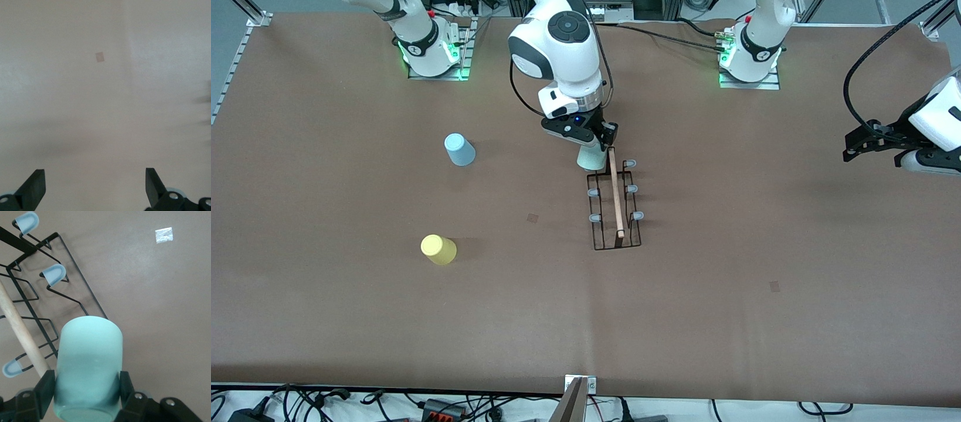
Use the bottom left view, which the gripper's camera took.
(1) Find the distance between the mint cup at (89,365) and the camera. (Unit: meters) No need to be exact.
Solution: Approx. 0.13 m
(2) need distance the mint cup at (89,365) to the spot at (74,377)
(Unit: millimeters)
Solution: Approx. 14 mm
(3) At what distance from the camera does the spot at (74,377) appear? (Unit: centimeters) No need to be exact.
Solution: Approx. 13 cm
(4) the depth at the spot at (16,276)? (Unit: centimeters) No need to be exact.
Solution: Approx. 35 cm
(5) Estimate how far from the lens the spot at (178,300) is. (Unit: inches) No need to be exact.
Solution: Approx. 13 in
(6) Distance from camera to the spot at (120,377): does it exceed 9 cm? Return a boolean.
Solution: True
